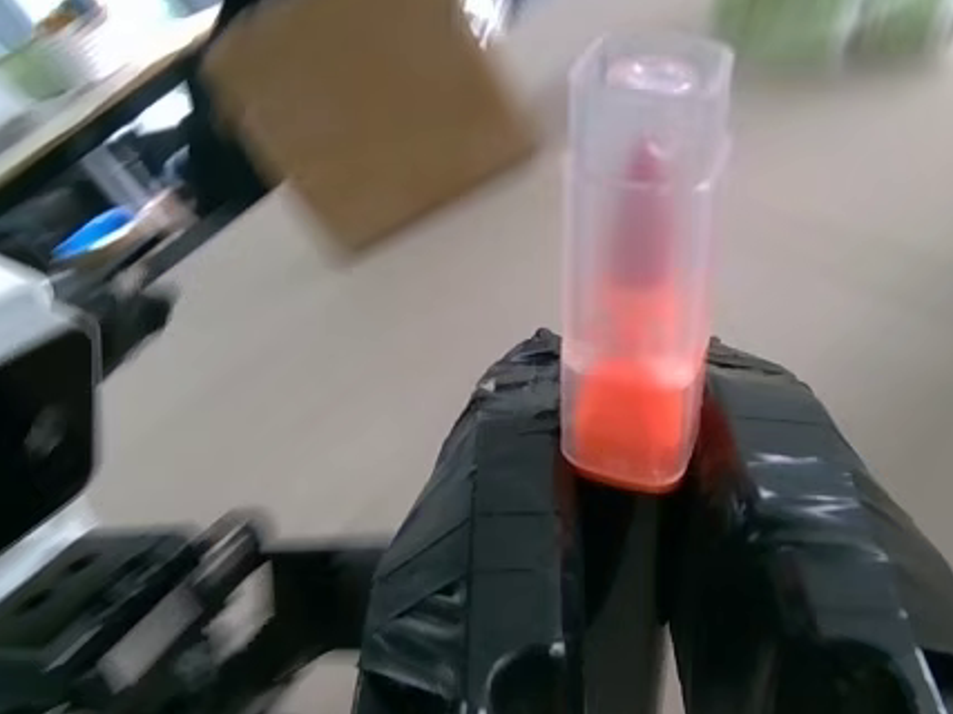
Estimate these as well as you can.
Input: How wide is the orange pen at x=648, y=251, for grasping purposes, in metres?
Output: 0.011 metres.
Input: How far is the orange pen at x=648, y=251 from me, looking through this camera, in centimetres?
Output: 6.3 centimetres.
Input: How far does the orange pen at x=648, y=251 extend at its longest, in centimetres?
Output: 3.4 centimetres.
